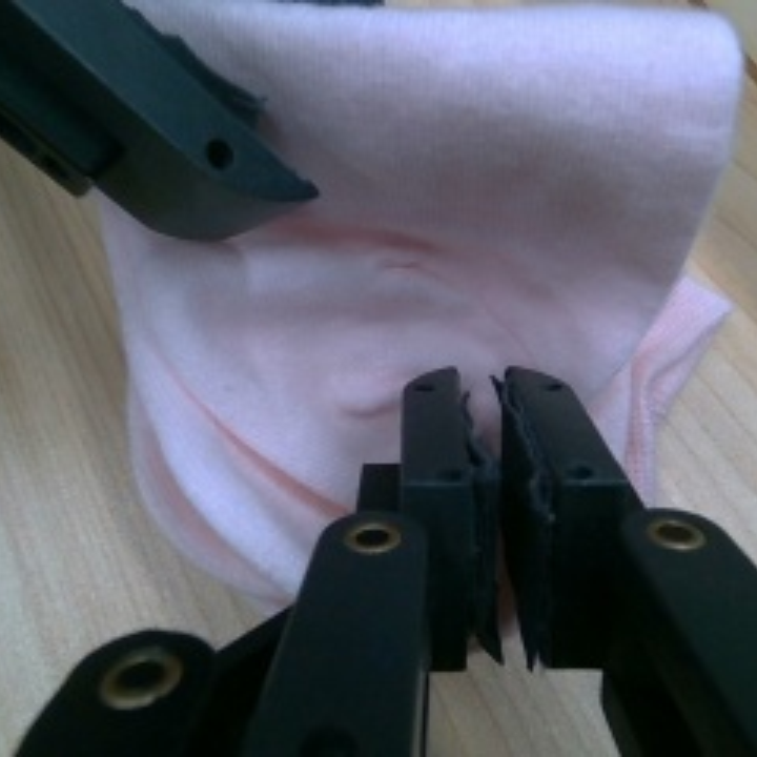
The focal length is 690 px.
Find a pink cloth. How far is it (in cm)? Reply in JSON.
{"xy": [503, 137], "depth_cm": 7.2}
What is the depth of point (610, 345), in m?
0.09
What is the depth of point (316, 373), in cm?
10.0
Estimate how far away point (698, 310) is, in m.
0.14
